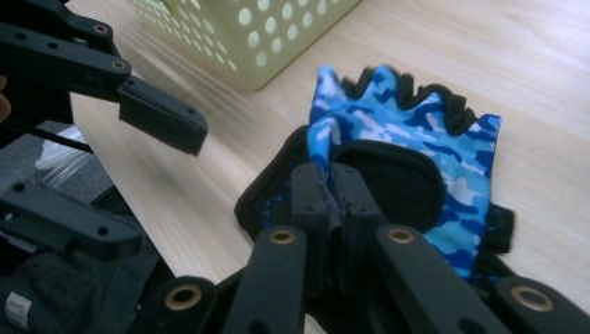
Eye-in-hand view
Tell me the distance between the spot at pixel (252,202) and the spot at pixel (558,68). Measure in metres. Round it.

About 0.19 m

The spot at pixel (188,189) nearer to the lens than the spot at pixel (252,202)?

No

Distance from camera: which is greater, the spot at pixel (496,206) or the spot at pixel (234,139)?

The spot at pixel (234,139)

Can you tell how far the spot at pixel (391,155) is from the camera? Measure in metres. Round it.

About 0.12 m

From where this photo was taken, how far away is the spot at pixel (144,109)? Measure in metres. Round it.

About 0.14 m

The spot at pixel (558,68) — depth? Measure in metres. Round it.

About 0.17 m

I'm wondering how far the spot at pixel (234,139) is from the spot at pixel (188,189). Measure in metres. Round it.

About 0.04 m

